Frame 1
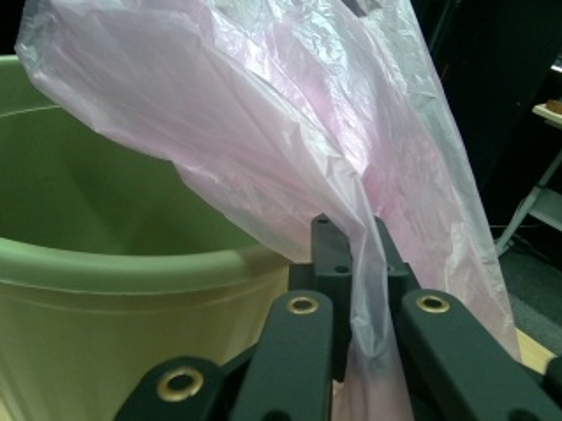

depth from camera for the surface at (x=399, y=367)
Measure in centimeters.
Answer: 7
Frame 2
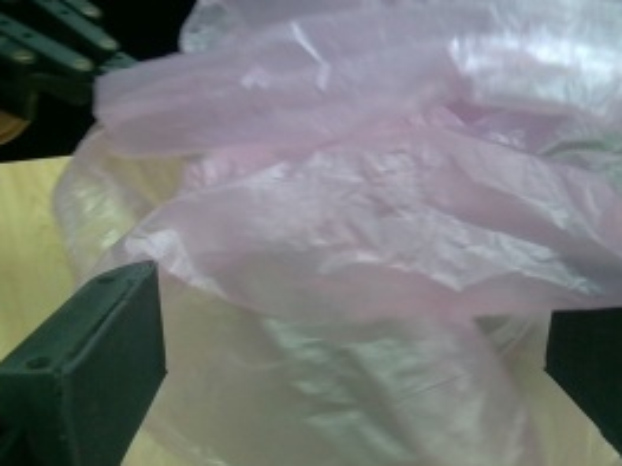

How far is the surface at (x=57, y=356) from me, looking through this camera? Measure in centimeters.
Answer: 6
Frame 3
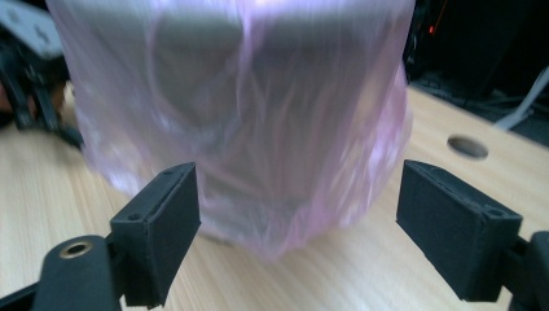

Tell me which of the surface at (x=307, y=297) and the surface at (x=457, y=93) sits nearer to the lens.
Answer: surface at (x=307, y=297)
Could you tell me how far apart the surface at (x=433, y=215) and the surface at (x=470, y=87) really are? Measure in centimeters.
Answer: 187
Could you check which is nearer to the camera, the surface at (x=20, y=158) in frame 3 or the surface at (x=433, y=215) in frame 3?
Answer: surface at (x=433, y=215) in frame 3
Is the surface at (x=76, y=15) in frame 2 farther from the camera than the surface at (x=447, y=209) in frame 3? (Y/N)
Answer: Y
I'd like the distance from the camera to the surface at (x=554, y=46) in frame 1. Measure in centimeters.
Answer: 127
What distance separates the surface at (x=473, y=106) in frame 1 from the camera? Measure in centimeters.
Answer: 162
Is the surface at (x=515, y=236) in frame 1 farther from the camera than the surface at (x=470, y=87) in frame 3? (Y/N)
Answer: Y
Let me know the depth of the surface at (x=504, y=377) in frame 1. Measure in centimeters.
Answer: 5
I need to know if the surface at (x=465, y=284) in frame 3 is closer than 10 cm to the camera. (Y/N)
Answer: Y
